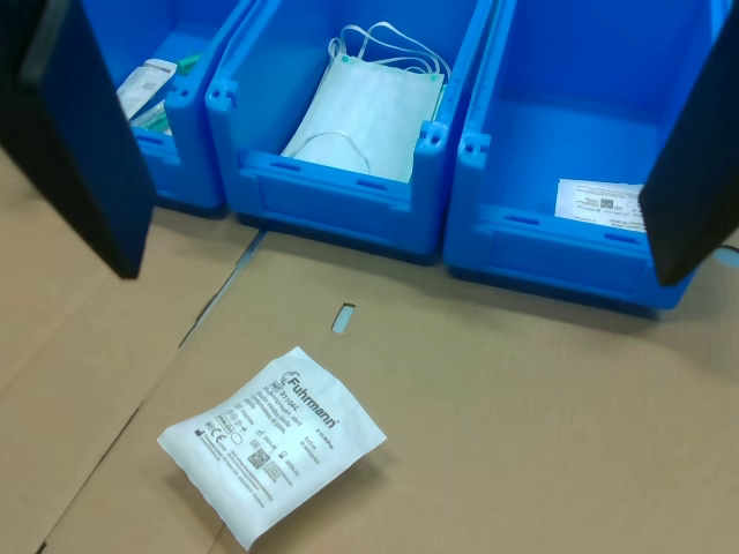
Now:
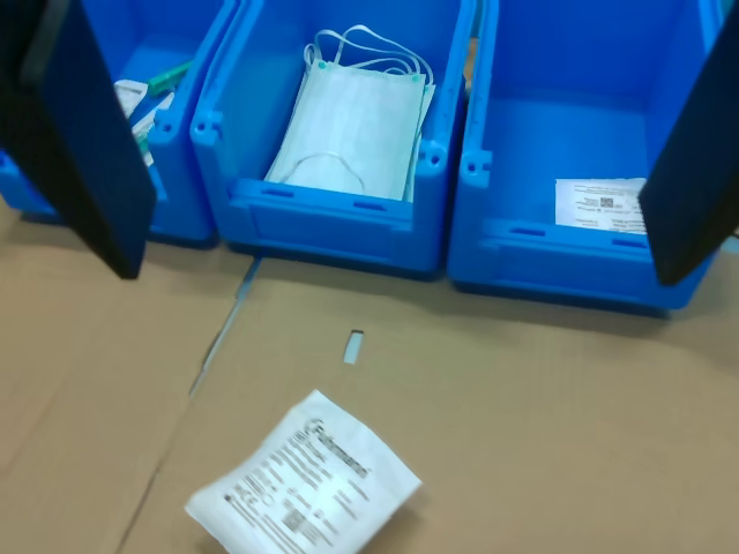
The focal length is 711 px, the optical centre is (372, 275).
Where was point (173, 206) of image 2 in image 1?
[186, 171]
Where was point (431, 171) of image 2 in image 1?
[430, 150]
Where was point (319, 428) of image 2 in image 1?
[295, 380]
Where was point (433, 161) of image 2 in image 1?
[433, 140]
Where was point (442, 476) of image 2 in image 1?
[414, 442]
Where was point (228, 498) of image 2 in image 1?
[198, 432]
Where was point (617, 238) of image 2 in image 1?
[610, 232]
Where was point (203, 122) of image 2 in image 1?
[218, 90]
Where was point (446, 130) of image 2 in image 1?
[448, 113]
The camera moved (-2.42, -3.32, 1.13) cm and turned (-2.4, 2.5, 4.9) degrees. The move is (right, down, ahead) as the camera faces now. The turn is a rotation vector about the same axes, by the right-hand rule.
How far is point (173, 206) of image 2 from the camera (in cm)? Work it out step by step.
In image 1: (186, 171)
Lens distortion: small
Without the rotation = (186, 171) rotated by (2.4, -2.5, -4.9) degrees = (141, 157)
Disparity in y = 157 - 206 = -49 px
Pixels from centre = 157 - 275 = -118 px
Depth = (focal length × move down - pixels from centre × move ahead) / disparity = (711 × (-3.32) - (-118) × 1.13) / (-49) = (-2360.52 - (-133.34)) / (-49) = -2227.18 / (-49) = 45.5 cm
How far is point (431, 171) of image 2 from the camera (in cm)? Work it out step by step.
In image 1: (430, 150)
Lens distortion: small
Without the rotation = (430, 150) rotated by (2.4, -2.5, -4.9) degrees = (387, 116)
Disparity in y = 116 - 171 = -55 px
Pixels from centre = 116 - 275 = -159 px
Depth = (focal length × move down - pixels from centre × move ahead) / disparity = (711 × (-3.32) - (-159) × 1.13) / (-55) = (-2360.52 - (-179.67)) / (-55) = -2180.85 / (-55) = 39.7 cm
